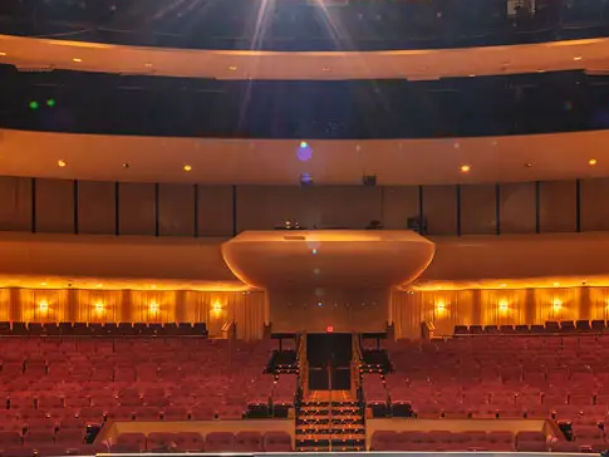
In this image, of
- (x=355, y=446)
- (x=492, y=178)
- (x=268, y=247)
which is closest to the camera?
(x=355, y=446)

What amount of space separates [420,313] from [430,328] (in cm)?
50

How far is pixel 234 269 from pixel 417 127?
5.67 m

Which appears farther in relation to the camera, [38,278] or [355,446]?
[38,278]

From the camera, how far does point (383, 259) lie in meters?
28.5

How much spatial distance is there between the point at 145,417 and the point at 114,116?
944 centimetres

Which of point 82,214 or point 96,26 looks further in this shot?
point 82,214

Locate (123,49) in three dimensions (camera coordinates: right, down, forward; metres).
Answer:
(-3.89, -3.85, 27.24)

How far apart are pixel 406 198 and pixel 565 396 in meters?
11.7

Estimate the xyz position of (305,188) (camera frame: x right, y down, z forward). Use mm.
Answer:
(35, -1094, 35015)

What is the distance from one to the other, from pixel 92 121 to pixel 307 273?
20.1ft

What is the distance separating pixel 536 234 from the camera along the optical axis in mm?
33510

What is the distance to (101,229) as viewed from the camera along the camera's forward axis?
33830 millimetres

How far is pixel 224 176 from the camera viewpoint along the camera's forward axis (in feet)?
108

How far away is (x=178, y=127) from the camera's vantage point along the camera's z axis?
99.1ft

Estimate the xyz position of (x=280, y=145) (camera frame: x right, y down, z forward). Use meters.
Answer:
(-0.58, -2.03, 30.83)

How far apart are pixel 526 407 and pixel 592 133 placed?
8505mm

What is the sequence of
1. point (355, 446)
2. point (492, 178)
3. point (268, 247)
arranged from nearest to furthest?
1. point (355, 446)
2. point (268, 247)
3. point (492, 178)

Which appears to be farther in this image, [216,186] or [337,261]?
[216,186]

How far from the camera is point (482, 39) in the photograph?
27957mm

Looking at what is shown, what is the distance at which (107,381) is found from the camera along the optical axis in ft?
85.1

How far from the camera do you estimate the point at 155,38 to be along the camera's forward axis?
27434 mm

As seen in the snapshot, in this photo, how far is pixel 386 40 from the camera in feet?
94.1
